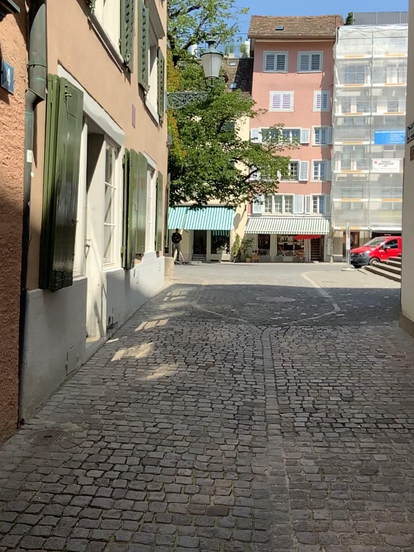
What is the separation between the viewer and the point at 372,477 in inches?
129

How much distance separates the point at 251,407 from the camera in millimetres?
4426

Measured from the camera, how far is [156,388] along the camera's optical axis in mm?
4860

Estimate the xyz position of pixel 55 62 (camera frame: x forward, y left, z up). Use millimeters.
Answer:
(4556, 1167, 1639)

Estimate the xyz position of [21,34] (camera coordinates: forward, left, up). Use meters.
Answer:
(3.61, 1.13, 1.47)

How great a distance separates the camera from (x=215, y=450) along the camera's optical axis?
3658 mm

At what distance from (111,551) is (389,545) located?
118 centimetres

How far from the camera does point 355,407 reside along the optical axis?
4.43 meters

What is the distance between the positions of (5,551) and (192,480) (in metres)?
1.03

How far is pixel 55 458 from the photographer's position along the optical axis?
11.4 ft

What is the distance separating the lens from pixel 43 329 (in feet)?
14.9

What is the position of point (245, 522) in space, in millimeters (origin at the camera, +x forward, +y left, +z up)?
(2834, -181, -1136)

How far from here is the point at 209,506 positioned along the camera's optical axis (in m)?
2.98

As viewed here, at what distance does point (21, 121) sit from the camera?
12.0 feet
